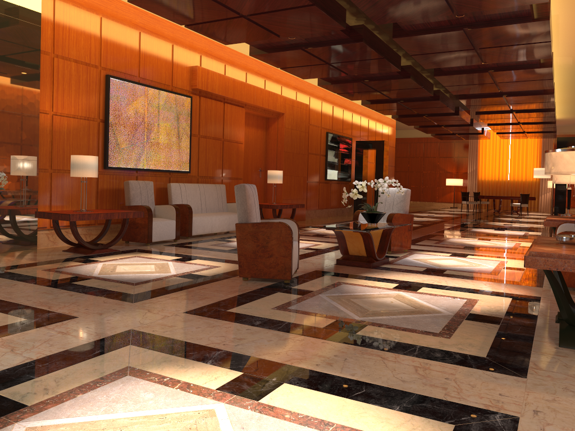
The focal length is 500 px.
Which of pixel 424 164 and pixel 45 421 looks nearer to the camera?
pixel 45 421

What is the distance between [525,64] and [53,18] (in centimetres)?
815

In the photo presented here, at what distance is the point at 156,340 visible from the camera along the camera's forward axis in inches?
119

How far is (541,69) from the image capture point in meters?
9.42

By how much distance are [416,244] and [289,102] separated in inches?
217

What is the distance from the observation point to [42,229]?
6.88m

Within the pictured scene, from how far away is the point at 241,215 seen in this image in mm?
4975

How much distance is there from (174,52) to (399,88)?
17.6 feet

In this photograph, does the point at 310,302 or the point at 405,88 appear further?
the point at 405,88

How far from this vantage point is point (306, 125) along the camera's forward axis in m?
13.4

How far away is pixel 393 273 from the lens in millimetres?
5650

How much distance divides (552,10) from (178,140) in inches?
278

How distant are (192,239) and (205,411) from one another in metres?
6.34

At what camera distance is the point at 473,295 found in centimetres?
457

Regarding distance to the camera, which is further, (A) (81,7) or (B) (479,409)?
(A) (81,7)

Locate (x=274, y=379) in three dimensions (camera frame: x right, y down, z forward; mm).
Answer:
(-63, 913, 2467)

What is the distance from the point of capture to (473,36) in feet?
24.5

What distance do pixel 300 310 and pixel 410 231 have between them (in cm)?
412

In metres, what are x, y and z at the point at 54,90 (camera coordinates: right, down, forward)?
(-3.24, -1.47, 6.91)

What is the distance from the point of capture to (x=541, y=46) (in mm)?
7930

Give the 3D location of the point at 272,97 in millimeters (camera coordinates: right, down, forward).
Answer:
(-366, -2315, 11785)

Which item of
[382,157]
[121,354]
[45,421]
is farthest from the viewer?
[382,157]

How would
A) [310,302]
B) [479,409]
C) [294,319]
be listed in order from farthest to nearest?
[310,302] > [294,319] > [479,409]
